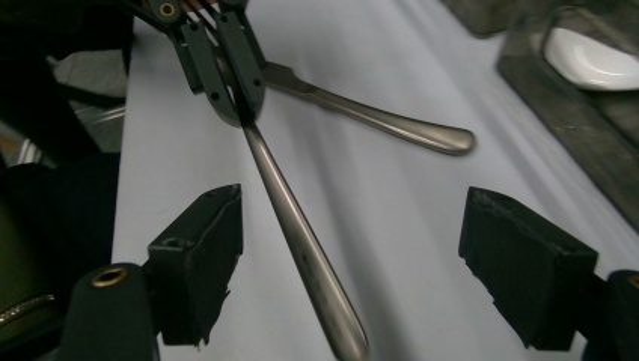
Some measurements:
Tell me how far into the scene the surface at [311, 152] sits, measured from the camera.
8.0 in

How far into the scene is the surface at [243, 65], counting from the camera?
5.3 in

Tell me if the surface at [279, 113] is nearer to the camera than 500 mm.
yes

